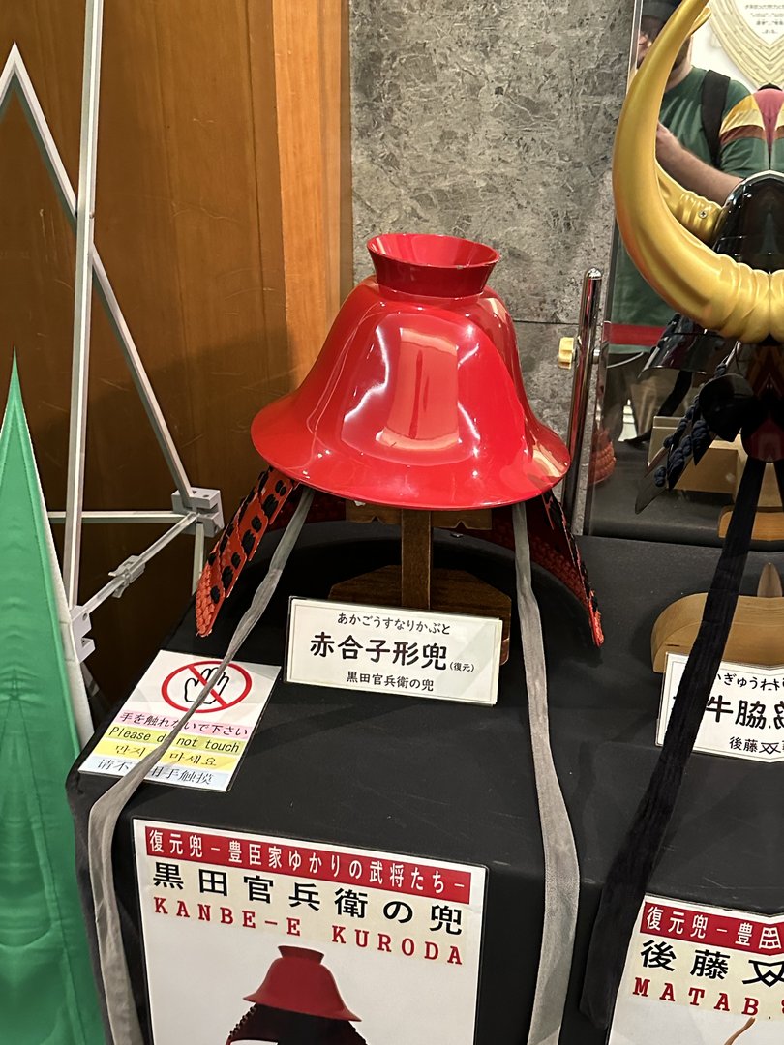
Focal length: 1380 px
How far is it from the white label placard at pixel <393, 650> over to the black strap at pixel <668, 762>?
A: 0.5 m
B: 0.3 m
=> B
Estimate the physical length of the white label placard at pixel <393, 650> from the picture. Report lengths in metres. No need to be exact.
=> 0.2 m
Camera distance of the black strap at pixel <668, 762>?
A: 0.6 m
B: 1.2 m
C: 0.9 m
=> B
